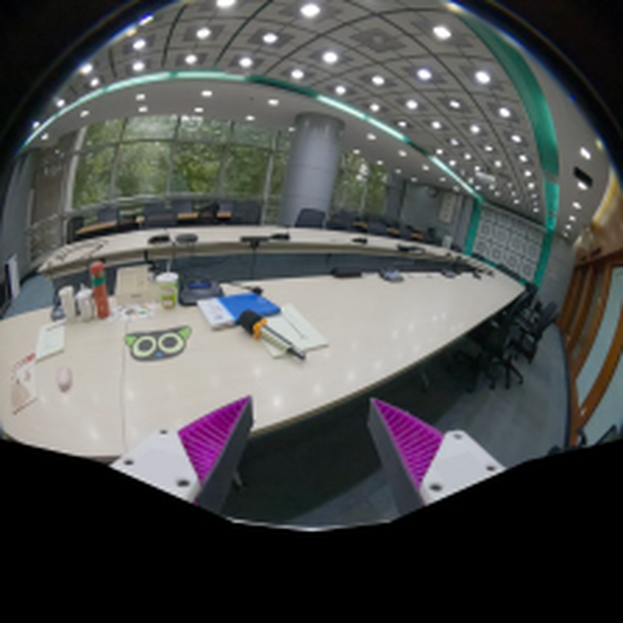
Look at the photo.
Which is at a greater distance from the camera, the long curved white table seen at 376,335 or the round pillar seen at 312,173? The round pillar
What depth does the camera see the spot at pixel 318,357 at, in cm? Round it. Around 78 cm
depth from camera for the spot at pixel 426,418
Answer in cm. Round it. Around 151 cm
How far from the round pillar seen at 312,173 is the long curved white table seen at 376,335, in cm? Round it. Around 399 cm
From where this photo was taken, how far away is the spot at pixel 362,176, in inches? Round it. Around 281 in
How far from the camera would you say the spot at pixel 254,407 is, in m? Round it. Around 0.55 m
